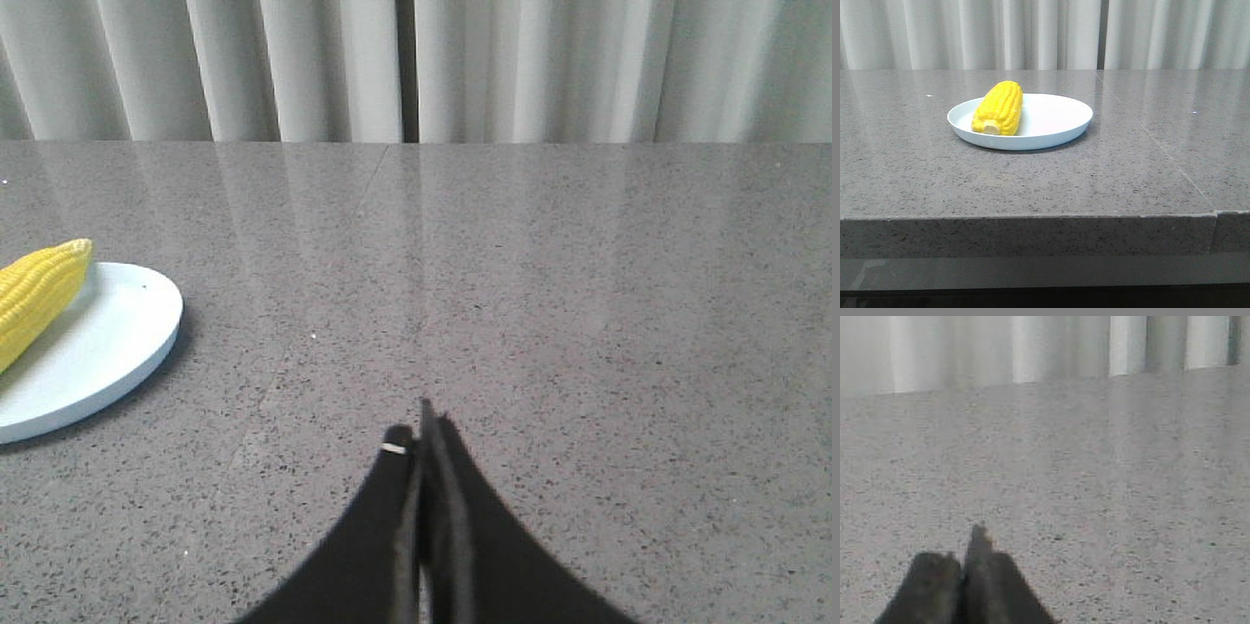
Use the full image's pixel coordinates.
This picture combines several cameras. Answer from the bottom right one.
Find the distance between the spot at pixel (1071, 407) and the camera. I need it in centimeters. Around 73.3 centimeters
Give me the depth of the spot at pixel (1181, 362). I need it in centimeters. Around 85.0 centimeters
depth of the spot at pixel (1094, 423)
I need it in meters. Around 0.693 meters
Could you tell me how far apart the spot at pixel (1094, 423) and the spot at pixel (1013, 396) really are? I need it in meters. Around 0.116 meters
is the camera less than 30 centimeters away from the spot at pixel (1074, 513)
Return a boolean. False
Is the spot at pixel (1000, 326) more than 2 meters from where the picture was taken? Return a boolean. False
